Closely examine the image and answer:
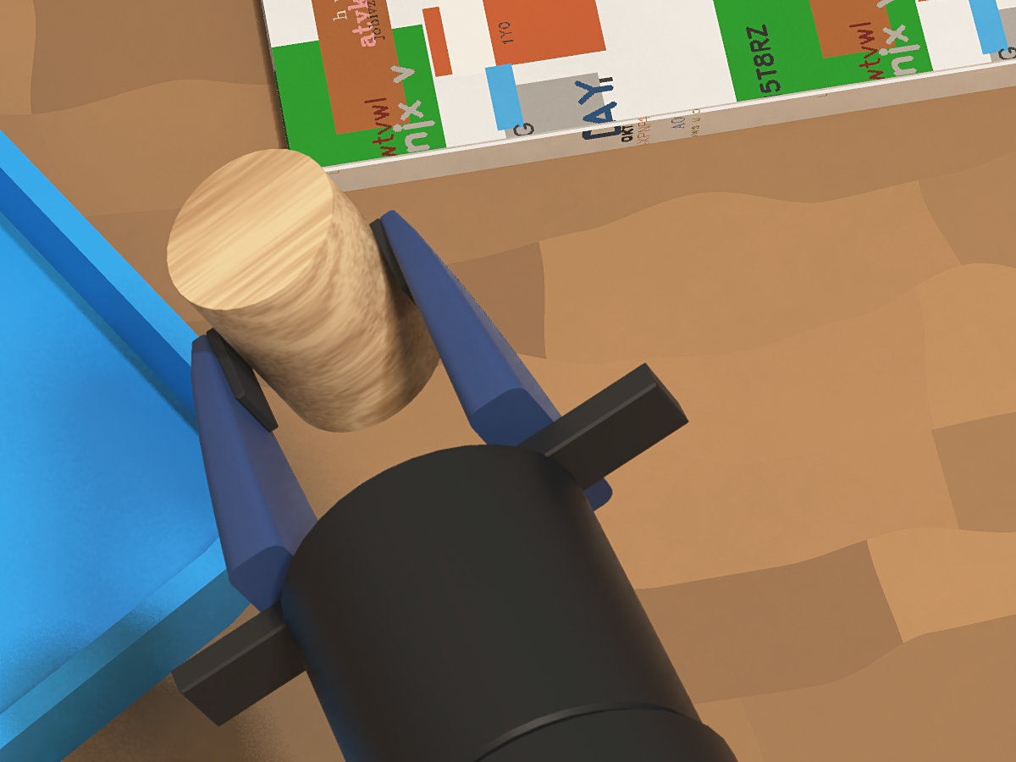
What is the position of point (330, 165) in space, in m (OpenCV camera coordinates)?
(-0.045, -0.055, 1.107)

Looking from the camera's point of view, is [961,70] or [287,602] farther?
[961,70]

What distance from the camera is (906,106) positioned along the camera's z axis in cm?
113.1

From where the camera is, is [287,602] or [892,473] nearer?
[287,602]

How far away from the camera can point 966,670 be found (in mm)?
1061

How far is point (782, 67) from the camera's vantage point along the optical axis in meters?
1.12

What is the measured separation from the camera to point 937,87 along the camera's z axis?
44.36 inches

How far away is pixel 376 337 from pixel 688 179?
1.060 ft

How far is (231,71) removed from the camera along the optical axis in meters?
1.14

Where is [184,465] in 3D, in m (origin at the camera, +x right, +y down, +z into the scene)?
(-0.081, 0.021, 1.082)

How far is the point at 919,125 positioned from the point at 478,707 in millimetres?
447

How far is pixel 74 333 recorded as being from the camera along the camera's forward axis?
1.10m

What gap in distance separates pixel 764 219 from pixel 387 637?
40.5cm

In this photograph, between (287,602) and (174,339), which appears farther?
(174,339)

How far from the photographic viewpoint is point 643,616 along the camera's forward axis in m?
0.74

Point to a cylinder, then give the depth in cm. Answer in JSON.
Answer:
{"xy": [301, 290], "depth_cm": 79.2}

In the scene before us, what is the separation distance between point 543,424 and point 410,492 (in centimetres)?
3.4

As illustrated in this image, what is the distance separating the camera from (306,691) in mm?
1058
